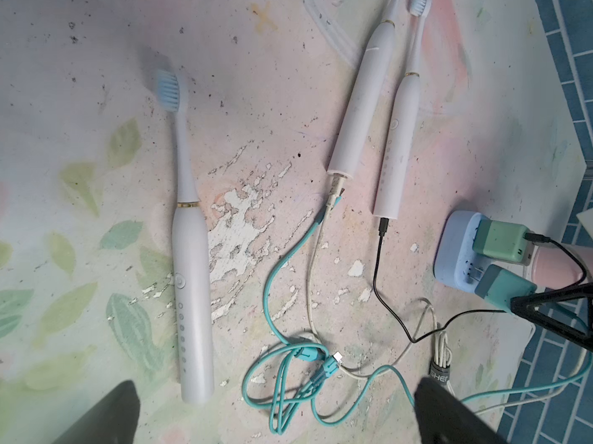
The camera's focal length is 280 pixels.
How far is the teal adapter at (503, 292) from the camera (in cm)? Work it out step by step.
Real span ≈ 4.1 cm
Edges: (496, 307), (513, 273)
Apparent span = √((513 - 496)² + (307 - 273)²) = 38 px
Depth = focal length · real span / apparent span = 280 · 4.1 / 38 = 30.2 cm
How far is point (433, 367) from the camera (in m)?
0.397
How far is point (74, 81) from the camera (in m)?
0.159
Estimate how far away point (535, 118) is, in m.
0.474
